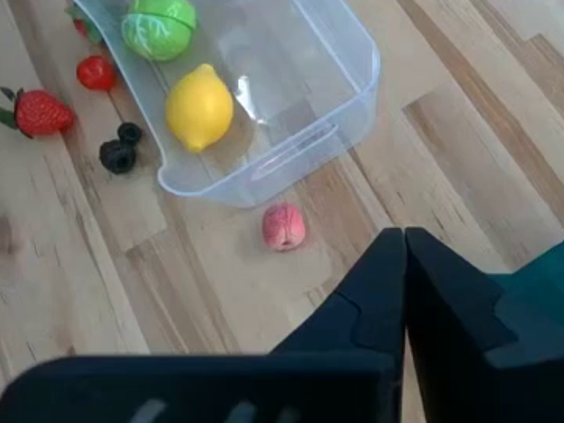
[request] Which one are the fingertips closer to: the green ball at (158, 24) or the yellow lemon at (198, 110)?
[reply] yellow lemon
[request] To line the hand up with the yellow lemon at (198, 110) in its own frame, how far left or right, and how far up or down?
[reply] 11.6 cm to the left / 3.0 cm down
